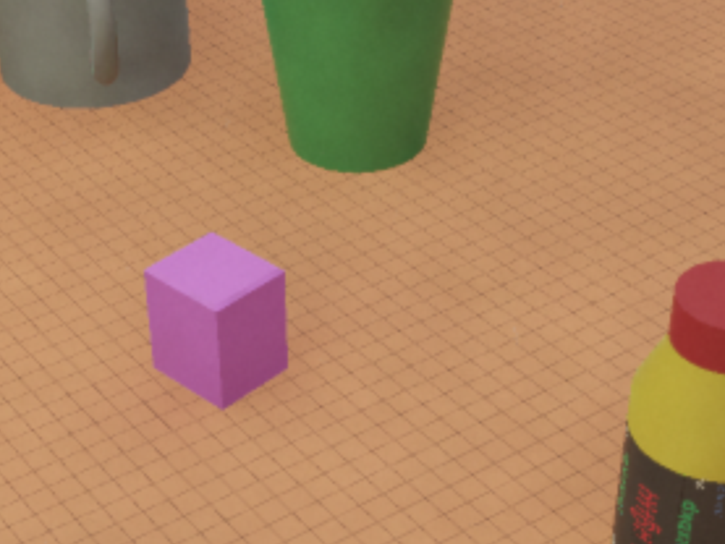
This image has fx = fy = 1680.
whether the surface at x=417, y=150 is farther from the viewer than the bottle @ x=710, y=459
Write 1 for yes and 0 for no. 1
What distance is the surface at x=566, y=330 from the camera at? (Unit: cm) 56.4
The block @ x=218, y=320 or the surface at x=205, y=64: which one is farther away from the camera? surface at x=205, y=64
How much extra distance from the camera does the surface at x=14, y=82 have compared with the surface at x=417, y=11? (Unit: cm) 9.1
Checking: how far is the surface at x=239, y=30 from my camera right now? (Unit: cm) 74.7
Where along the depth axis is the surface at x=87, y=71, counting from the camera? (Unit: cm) 68.1
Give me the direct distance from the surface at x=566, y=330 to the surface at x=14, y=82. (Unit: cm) 26.9
